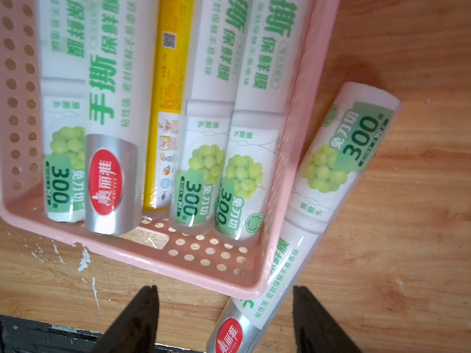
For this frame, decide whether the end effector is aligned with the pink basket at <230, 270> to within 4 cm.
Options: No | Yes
No
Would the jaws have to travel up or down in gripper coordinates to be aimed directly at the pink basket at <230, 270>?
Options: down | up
down
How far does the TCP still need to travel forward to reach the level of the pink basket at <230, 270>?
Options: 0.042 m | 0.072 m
0.072 m
